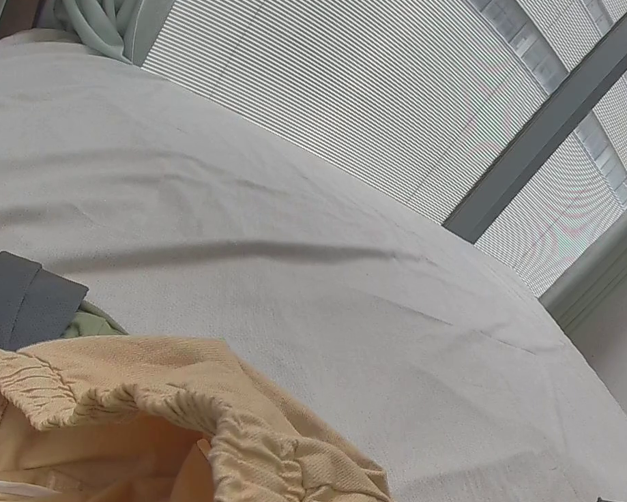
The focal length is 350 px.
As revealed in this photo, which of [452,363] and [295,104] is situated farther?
[295,104]

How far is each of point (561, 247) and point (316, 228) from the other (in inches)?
61.32

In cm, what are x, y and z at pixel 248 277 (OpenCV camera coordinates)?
(-7.3, 2.9, 41.1)

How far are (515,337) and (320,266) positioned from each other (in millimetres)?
552

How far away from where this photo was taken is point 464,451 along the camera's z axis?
0.330 m

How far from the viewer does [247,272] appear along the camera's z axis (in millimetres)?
418

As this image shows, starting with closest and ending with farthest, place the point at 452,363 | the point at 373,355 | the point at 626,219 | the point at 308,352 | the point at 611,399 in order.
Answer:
the point at 308,352, the point at 373,355, the point at 452,363, the point at 611,399, the point at 626,219

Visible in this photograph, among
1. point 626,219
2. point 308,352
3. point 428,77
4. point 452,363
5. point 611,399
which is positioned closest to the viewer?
point 308,352

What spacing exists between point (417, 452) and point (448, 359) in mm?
211

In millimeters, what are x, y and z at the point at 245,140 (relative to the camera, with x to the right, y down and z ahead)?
(-158, -250, 829)

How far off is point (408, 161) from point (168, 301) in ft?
3.797

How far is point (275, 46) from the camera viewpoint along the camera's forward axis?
3.350 ft

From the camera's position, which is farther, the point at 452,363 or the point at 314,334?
the point at 452,363

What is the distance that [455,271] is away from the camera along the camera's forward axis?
89.4 centimetres

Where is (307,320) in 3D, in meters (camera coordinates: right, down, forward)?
(-0.008, 0.077, 0.401)

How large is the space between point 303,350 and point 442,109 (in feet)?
3.769

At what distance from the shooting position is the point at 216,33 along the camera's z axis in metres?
0.968

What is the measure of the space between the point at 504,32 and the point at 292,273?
1.205m

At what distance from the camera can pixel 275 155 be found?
33.87 inches

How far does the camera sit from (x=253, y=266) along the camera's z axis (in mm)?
436

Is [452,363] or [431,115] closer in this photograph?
[452,363]

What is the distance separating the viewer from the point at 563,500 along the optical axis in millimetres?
316

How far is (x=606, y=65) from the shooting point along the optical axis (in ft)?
3.431
